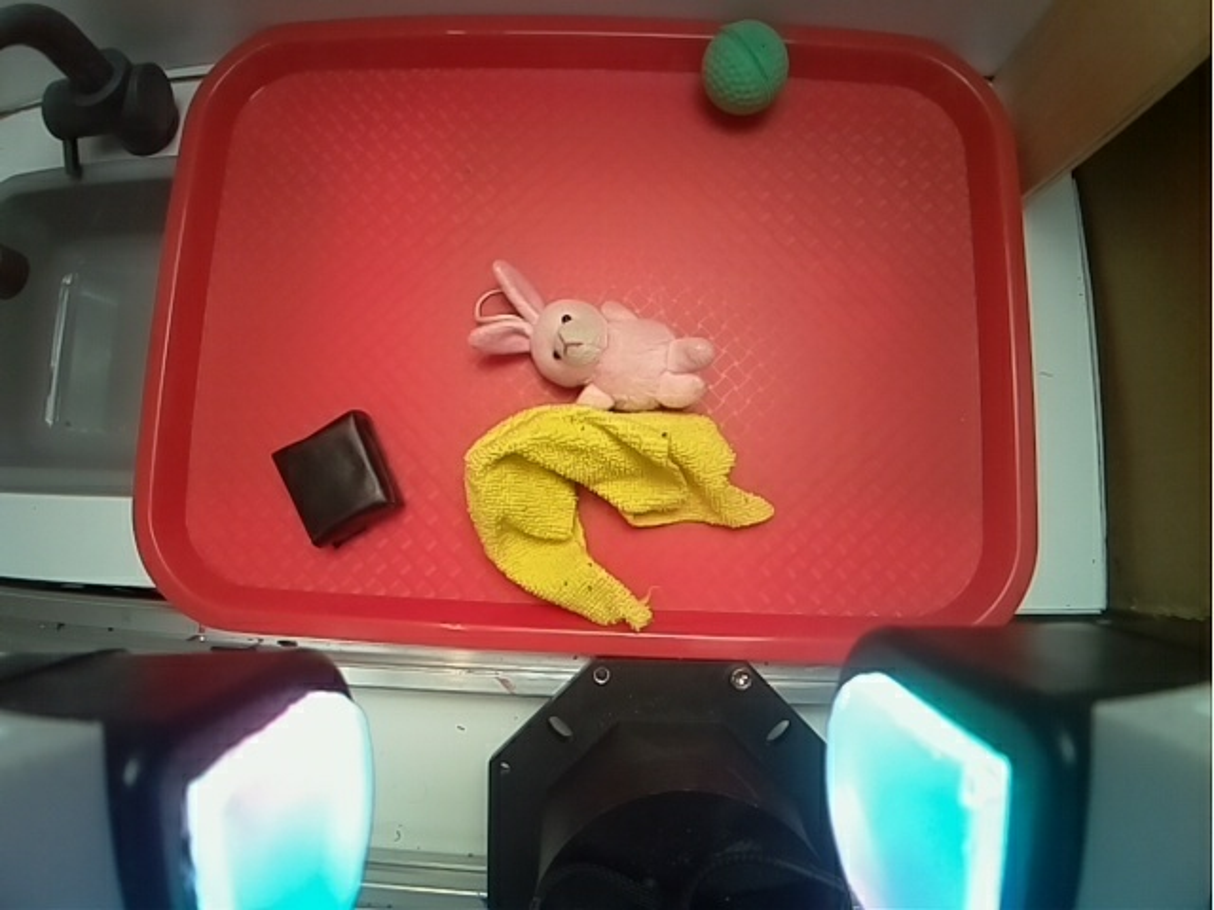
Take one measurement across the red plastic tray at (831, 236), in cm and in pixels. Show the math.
Real span ≈ 40.6 cm
Opposite edges: (156, 320), (1028, 352)
Apparent span = √((1028 − 156)² + (352 − 320)²) = 873 px
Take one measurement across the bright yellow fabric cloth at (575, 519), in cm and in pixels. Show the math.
Real span ≈ 10.3 cm
Opposite edges: (510, 578), (695, 415)
Apparent span = √((695 − 510)² + (578 − 415)²) = 247 px
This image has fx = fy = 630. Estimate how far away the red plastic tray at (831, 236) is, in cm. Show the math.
Distance from the camera = focal length × real span ÷ apparent span = 630 × 40.6 ÷ 873 = 29.3 cm
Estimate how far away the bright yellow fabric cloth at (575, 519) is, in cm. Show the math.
Distance from the camera = focal length × real span ÷ apparent span = 630 × 10.3 ÷ 247 = 26.3 cm
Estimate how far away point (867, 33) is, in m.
0.289
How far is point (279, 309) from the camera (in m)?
0.299
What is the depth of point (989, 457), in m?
0.278
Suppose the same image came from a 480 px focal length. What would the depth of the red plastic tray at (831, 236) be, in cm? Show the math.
Distance from the camera = focal length × real span ÷ apparent span = 480 × 40.6 ÷ 873 = 22.3 cm
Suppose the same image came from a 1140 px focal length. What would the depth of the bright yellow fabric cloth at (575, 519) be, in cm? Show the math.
Distance from the camera = focal length × real span ÷ apparent span = 1140 × 10.3 ÷ 247 = 47.5 cm
